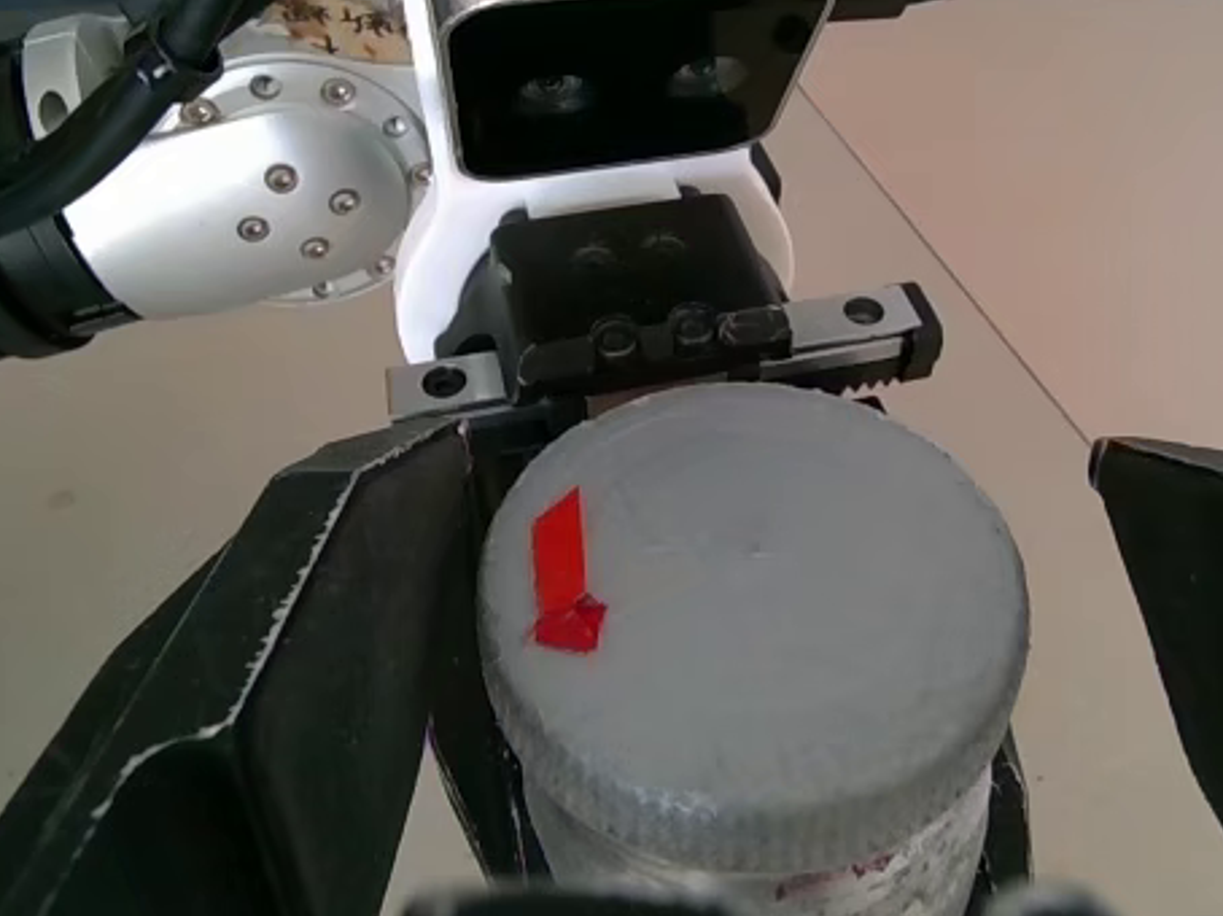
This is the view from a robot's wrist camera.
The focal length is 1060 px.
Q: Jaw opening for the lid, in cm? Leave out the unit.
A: 4.4
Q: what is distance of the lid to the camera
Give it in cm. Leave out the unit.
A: 8.5
